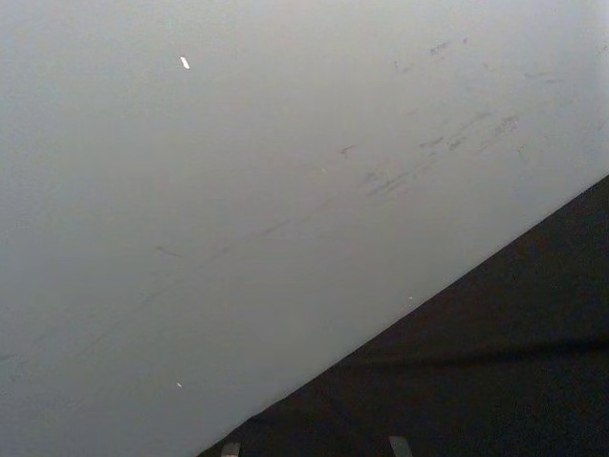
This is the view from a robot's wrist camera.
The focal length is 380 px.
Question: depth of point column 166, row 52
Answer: around 0.322 m

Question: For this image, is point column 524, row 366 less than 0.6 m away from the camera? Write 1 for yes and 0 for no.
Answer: 1

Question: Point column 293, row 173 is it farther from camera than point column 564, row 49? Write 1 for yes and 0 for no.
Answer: 0

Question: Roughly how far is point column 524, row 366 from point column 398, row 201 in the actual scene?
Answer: around 0.196 m

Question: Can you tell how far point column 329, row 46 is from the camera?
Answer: around 0.369 m

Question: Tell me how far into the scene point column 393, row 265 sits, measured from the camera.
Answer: around 0.421 m

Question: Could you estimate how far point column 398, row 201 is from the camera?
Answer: around 0.414 m

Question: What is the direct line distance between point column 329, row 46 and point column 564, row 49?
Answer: around 0.331 m

